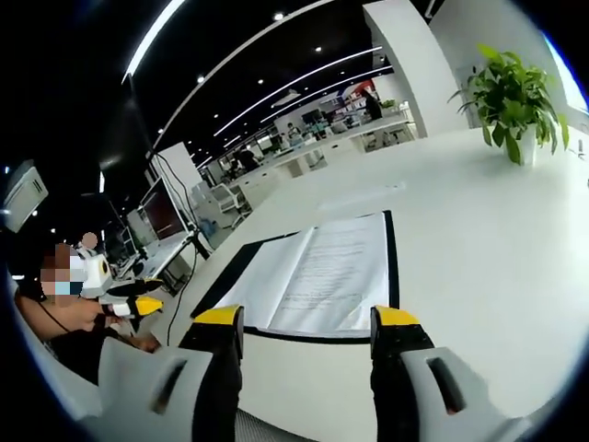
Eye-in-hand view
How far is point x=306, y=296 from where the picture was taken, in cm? 31.0
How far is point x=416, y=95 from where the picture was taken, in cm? 180.2
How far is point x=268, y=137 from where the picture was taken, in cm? 533.4
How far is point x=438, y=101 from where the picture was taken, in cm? 171.6
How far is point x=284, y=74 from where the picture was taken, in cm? 366.2
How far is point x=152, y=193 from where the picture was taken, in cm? 61.9
